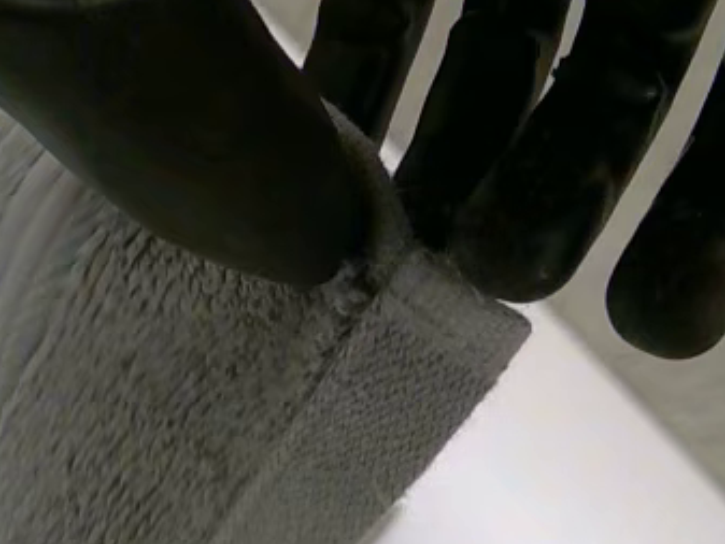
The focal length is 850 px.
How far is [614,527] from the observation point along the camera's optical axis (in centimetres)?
52.0

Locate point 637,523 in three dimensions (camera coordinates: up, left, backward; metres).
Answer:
(-0.167, -0.183, -0.540)

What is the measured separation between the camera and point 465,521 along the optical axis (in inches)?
17.12

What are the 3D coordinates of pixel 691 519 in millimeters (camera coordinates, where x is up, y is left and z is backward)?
(-181, -241, -593)

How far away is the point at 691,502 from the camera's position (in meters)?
0.614

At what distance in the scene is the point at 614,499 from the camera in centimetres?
54.7

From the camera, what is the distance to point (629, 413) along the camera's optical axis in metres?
0.658

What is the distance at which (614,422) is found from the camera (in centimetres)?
63.2

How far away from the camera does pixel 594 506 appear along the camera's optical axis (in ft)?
1.719

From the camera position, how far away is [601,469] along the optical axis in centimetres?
56.7

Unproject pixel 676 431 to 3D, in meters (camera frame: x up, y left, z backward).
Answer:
(-0.130, -0.257, -0.670)

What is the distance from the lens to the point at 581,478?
1.782 feet
